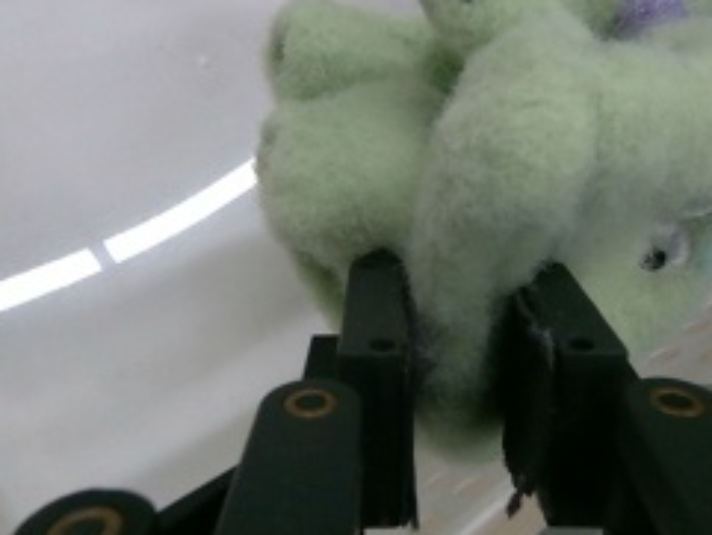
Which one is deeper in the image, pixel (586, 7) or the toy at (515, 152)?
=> pixel (586, 7)
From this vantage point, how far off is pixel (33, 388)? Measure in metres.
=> 0.161
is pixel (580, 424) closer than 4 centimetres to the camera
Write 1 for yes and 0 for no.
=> 0
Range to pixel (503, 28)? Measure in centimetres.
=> 8.6
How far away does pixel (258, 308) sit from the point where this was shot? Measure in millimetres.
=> 185
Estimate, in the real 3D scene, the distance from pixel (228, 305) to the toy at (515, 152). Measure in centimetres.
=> 12.5
